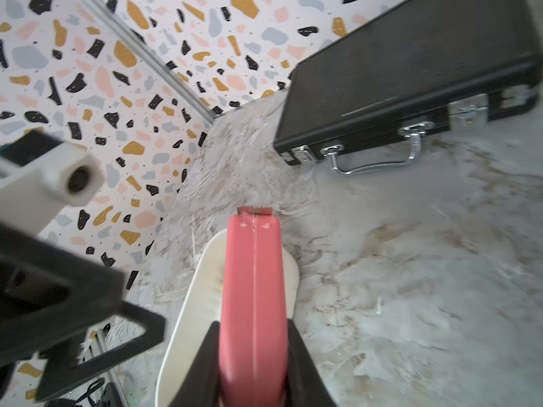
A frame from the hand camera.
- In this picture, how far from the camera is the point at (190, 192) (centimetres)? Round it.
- 65 cm
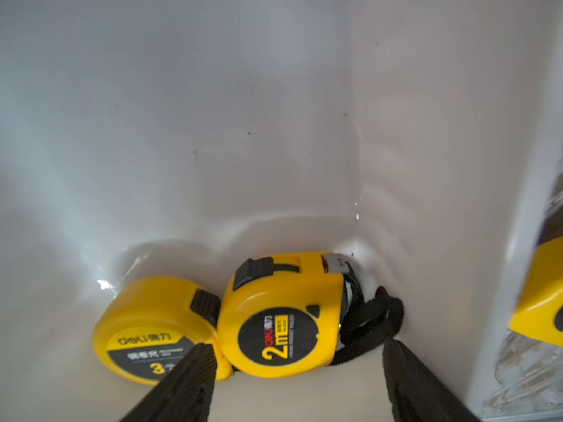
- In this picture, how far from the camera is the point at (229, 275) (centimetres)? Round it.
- 12 cm
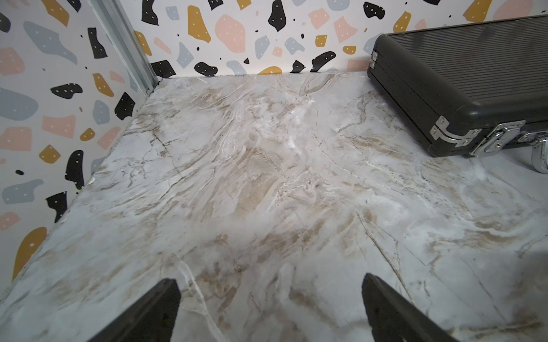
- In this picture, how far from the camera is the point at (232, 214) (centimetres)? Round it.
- 21 cm
